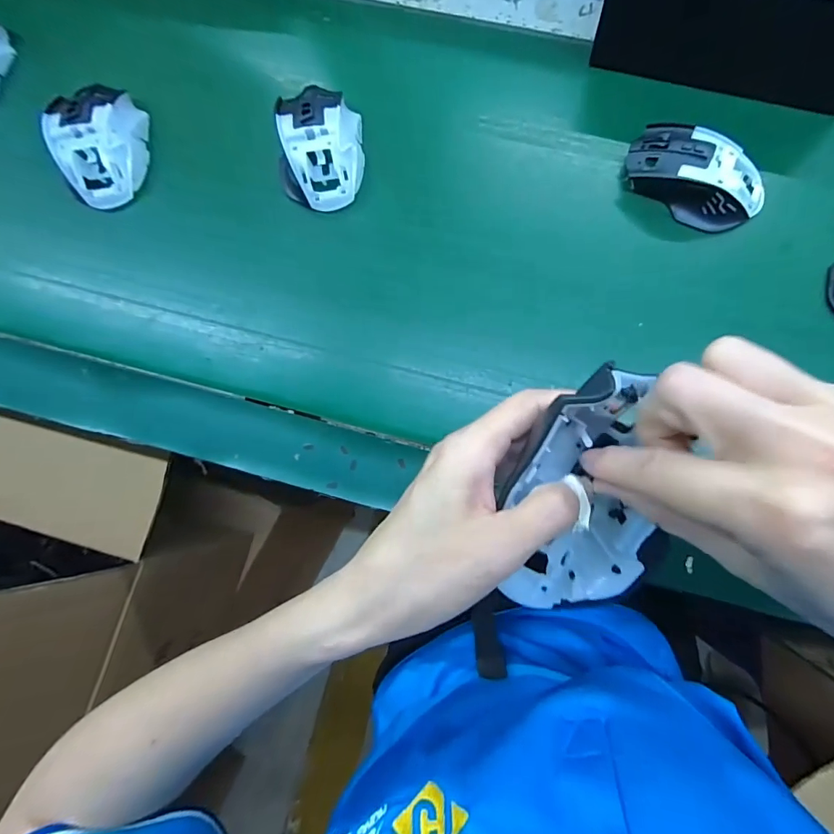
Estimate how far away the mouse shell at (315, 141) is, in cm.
36.8
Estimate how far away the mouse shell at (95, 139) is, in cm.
37.0
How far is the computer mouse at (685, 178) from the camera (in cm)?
36.1
